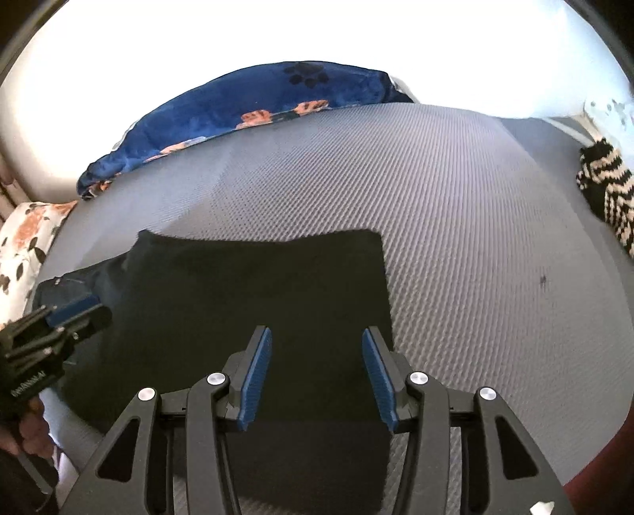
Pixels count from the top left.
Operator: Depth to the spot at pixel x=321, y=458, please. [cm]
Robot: About 10.7 centimeters
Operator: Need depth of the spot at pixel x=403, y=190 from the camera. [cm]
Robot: About 23.4 centimeters
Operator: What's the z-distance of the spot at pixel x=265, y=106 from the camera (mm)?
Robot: About 351 millimeters
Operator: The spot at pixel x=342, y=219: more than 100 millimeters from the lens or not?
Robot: Yes
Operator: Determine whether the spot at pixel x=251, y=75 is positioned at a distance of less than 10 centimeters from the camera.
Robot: No
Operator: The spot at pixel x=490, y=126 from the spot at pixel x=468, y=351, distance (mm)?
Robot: About 427 millimeters
